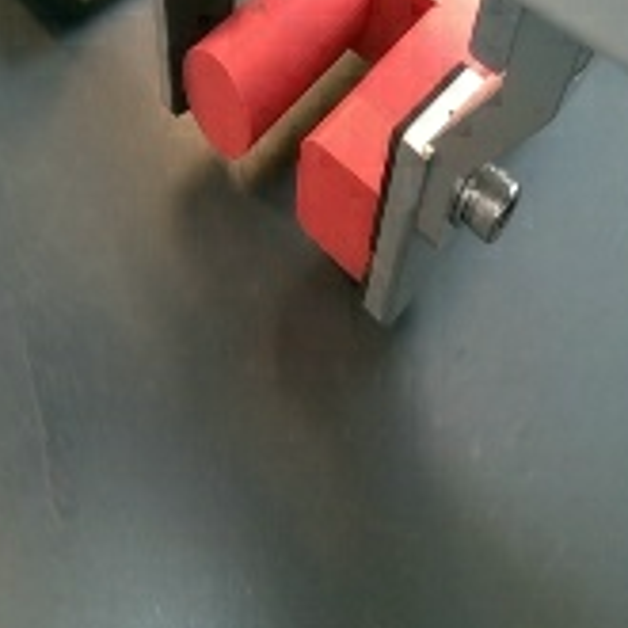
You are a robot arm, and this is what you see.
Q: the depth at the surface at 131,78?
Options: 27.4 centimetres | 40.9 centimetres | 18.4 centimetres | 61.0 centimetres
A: 18.4 centimetres
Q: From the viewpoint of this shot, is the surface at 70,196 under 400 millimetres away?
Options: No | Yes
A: Yes
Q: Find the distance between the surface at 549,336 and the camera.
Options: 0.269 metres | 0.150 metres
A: 0.150 metres
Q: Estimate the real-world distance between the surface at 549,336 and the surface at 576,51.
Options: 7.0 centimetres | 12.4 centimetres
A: 7.0 centimetres
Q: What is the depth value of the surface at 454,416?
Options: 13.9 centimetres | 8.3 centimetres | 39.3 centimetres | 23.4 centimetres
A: 13.9 centimetres
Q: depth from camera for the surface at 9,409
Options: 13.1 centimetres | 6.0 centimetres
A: 13.1 centimetres
